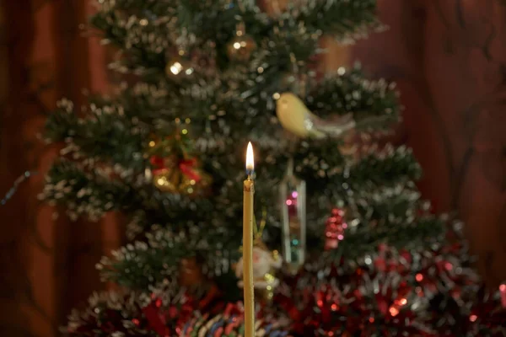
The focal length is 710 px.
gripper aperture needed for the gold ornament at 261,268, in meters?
Probably around 0.047 m.

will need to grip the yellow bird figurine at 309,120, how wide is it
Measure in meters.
That'd be about 0.028 m.

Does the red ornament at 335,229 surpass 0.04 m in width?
No.

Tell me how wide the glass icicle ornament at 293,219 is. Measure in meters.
The glass icicle ornament at 293,219: about 0.026 m.

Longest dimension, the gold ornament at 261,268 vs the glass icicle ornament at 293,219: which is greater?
The glass icicle ornament wins.

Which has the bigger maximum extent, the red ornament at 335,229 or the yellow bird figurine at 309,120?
The yellow bird figurine, I'd say.

